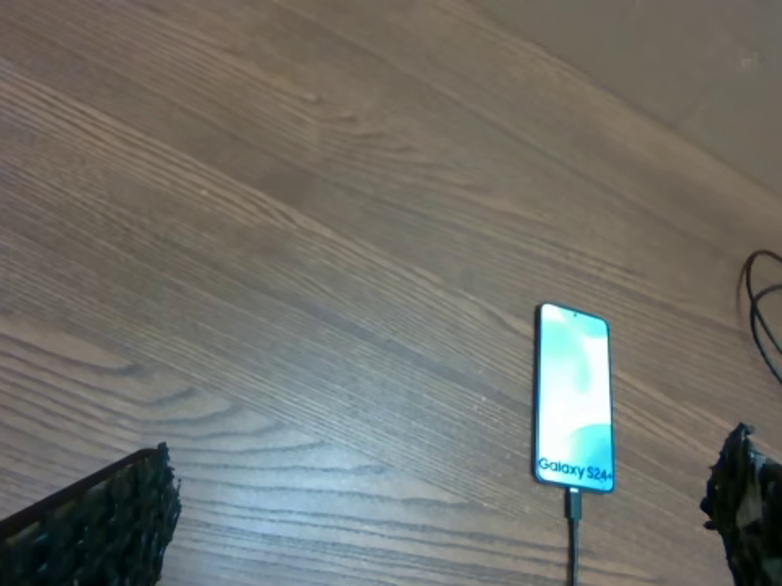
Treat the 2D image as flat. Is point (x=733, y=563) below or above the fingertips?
below
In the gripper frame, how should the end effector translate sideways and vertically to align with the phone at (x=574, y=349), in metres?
right 0.130, down 0.181
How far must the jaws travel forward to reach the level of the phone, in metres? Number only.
0.332
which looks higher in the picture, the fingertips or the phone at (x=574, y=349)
the phone at (x=574, y=349)
